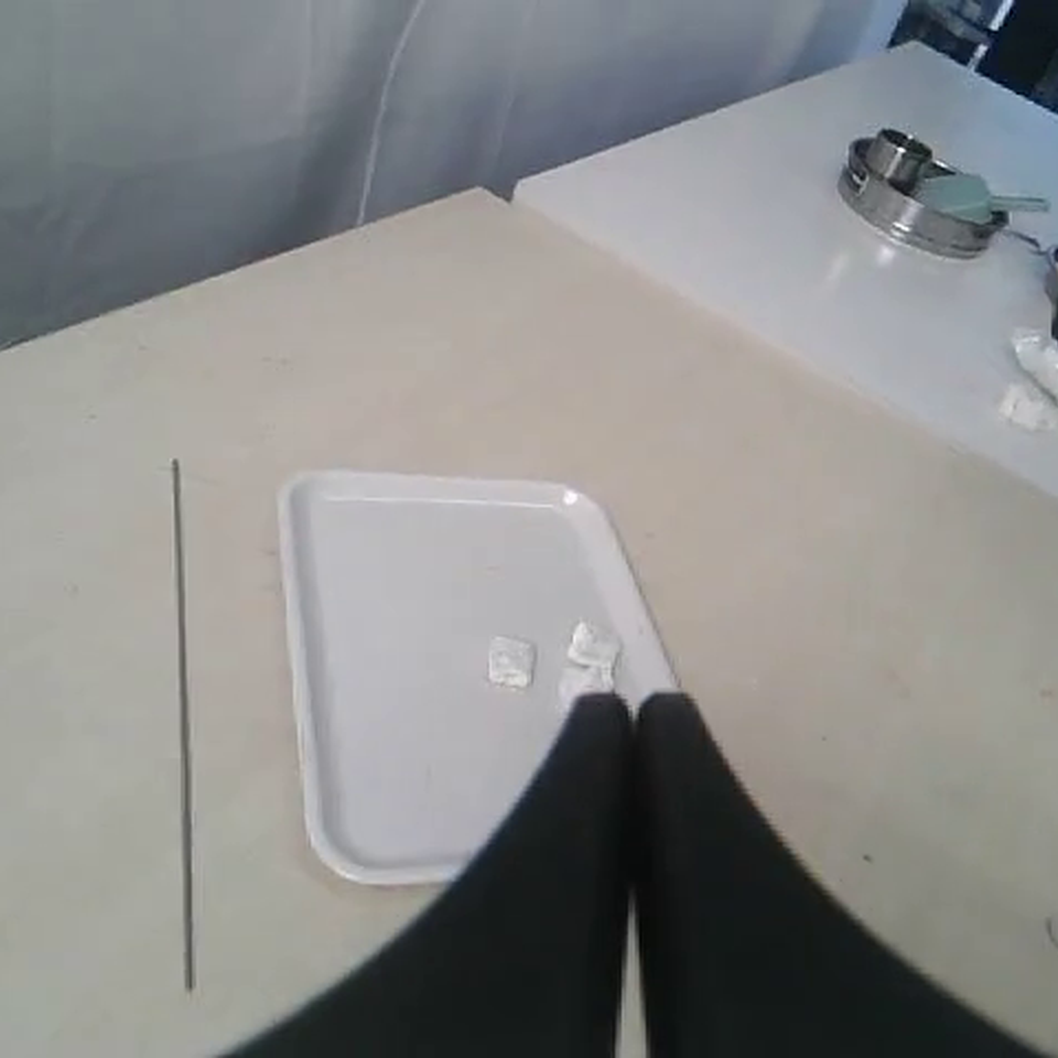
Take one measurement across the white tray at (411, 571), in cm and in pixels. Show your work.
Actual size ≈ 19.8 cm
Opposite edges: (295, 685), (661, 651)
Apparent size = sqrt((661 - 295)^2 + (685 - 651)^2) = 368 px
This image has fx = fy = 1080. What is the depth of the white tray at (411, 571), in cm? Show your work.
Distance from the camera = focal length * actual size / apparent size = 1080 * 19.8 / 368 = 58.1 cm
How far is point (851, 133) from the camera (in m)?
1.553
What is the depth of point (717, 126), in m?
1.380
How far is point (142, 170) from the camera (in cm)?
74.8
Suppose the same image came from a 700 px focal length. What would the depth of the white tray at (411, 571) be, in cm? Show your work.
Distance from the camera = focal length * actual size / apparent size = 700 * 19.8 / 368 = 37.7 cm
